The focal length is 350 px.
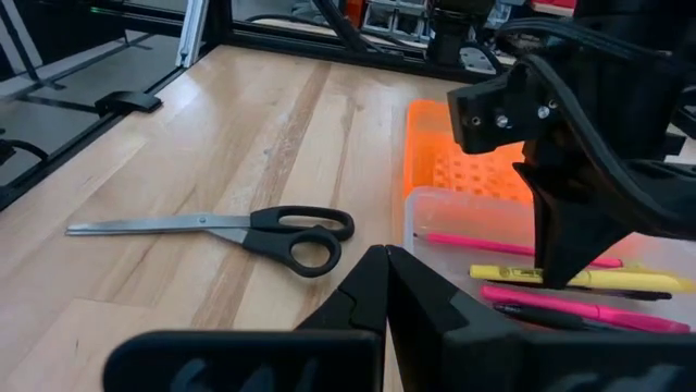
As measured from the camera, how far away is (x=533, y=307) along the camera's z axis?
0.729 ft

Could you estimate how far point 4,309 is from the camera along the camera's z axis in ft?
0.63

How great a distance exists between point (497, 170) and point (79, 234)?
1.163 ft

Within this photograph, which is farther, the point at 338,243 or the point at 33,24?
the point at 33,24

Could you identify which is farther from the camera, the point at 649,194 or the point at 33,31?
the point at 33,31

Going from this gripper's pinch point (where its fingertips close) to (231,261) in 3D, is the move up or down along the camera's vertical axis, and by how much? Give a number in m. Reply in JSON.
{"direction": "down", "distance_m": 0.024}

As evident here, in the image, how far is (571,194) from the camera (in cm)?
17.9

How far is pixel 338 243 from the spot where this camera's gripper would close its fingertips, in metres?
0.13

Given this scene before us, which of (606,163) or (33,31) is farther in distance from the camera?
(33,31)

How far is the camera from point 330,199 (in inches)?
11.74

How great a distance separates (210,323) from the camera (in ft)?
0.66

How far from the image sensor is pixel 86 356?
0.587 ft

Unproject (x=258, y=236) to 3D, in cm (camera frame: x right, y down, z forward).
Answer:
(-6.4, 2.7, 24.3)

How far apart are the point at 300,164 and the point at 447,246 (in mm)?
151

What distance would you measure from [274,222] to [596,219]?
0.639ft

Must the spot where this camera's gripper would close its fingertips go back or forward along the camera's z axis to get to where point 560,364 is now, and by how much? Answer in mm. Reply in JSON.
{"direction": "back", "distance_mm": 73}

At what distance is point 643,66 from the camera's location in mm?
161

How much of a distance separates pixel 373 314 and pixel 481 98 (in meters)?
0.14

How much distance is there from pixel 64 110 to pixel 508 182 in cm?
239.0

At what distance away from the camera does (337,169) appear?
13.13 inches

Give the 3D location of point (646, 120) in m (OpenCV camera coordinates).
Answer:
(0.142, -0.037, 0.168)

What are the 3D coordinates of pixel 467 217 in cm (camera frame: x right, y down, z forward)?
(9.1, 1.5, 27.7)

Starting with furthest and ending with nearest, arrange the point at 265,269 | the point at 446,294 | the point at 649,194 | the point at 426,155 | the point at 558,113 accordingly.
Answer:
the point at 426,155 → the point at 265,269 → the point at 558,113 → the point at 649,194 → the point at 446,294

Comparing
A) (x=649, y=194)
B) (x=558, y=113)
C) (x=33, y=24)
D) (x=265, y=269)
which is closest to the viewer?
(x=649, y=194)

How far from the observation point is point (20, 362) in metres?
0.17

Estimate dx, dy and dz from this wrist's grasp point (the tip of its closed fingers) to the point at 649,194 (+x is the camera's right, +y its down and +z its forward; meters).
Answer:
(0.098, -0.020, 0.018)

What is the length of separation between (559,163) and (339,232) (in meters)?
0.14
